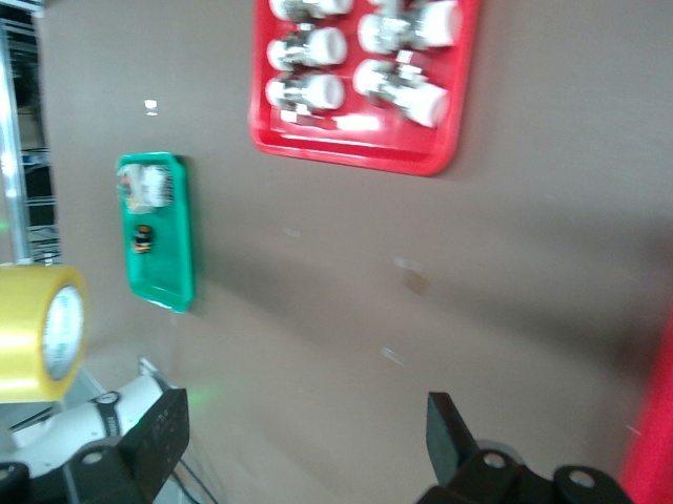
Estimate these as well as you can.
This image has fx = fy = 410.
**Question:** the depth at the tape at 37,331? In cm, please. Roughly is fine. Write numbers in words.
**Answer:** twenty-seven centimetres

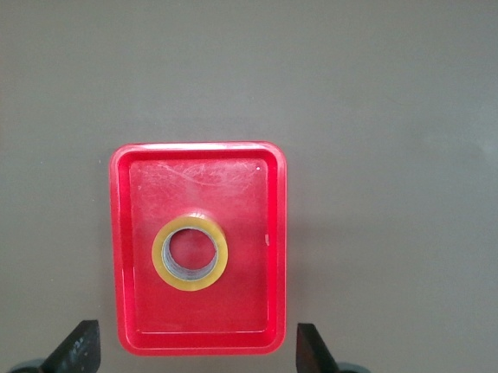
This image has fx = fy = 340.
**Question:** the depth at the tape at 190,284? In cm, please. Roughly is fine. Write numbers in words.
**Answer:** fifty centimetres

